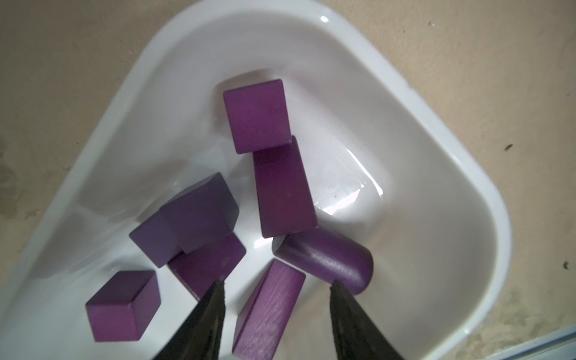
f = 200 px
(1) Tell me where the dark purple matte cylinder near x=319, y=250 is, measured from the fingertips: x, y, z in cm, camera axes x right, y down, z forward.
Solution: (2.4, -0.8, 2.4)
